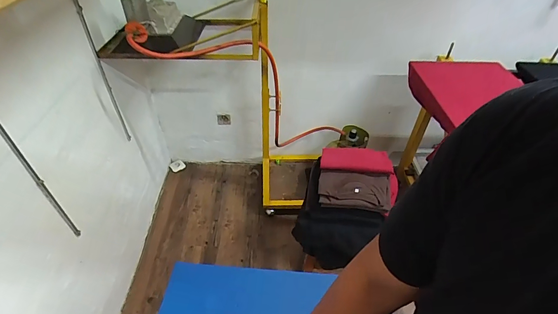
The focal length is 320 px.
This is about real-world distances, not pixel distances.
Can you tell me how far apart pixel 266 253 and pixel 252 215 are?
25.8 centimetres

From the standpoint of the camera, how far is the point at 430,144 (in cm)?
188.5

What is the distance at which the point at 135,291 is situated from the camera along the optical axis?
148.1 cm

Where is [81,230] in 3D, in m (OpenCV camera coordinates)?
(-0.678, 0.251, 1.094)

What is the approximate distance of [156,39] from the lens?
1.149 metres

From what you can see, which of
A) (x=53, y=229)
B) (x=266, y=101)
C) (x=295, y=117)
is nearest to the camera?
(x=53, y=229)

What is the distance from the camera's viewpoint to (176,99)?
68.73 inches

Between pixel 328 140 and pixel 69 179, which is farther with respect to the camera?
pixel 328 140

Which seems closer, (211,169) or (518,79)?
(518,79)

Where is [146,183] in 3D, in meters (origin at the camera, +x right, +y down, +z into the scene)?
(-0.695, 0.138, 1.679)

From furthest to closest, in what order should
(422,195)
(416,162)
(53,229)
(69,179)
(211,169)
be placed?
(211,169), (416,162), (69,179), (53,229), (422,195)

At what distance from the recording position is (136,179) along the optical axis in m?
1.576

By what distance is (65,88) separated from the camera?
108.5 cm

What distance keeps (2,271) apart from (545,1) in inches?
92.58

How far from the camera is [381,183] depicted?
115.3 cm

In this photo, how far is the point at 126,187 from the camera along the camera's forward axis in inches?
58.27

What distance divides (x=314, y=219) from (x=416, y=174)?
98.8cm

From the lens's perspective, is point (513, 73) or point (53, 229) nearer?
point (53, 229)

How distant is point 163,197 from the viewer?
185.3cm

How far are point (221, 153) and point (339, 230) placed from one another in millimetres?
1115

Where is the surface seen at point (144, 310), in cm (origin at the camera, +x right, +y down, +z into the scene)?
(-59.6, 67.6, 141.2)

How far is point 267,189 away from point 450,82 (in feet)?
3.423

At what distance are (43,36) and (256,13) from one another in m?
0.732
